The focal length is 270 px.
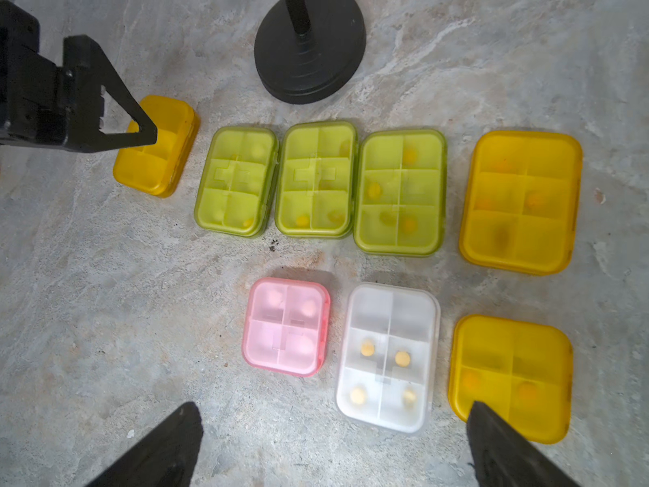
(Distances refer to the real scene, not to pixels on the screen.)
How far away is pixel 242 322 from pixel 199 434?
0.169 m

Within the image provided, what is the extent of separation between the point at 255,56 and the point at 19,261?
1.213ft

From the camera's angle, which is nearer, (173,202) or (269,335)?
(269,335)

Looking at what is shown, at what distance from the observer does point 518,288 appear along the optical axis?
8.13 inches

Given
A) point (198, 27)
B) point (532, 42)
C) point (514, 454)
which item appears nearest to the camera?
point (514, 454)

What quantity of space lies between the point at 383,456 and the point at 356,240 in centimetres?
16.0

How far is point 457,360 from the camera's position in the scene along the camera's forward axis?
191 mm

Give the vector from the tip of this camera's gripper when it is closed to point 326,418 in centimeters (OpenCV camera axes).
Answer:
(0.0, 8.0, 12.8)

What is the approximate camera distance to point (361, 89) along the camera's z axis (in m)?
0.277

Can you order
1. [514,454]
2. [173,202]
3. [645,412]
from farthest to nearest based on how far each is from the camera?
[173,202] → [645,412] → [514,454]

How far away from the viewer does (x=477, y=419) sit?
8.5cm

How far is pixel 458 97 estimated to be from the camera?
0.251 meters

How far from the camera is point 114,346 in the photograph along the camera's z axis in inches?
11.19

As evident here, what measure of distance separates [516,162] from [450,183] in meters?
0.048

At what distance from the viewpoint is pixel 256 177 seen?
260mm

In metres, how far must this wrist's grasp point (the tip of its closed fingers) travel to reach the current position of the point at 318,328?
0.128

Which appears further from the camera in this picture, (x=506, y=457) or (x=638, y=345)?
(x=638, y=345)

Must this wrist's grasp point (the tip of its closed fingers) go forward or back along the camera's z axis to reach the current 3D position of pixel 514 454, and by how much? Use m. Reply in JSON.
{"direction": "back", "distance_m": 0.025}

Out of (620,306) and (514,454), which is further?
(620,306)

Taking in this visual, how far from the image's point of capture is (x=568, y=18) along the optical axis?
0.242 meters

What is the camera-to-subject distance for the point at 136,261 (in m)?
0.300

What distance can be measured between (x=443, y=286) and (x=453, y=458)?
0.389 ft

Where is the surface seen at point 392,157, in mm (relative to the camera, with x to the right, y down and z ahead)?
(56, -66, 231)

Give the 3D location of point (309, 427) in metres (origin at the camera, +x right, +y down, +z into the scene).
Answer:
(-0.012, 0.144, 0.222)

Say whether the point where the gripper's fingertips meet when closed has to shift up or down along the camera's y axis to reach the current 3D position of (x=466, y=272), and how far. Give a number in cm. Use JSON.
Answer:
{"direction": "up", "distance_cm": 3.3}

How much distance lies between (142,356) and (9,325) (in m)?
0.198

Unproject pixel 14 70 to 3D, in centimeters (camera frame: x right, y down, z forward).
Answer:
(-19.8, -10.3, 18.4)
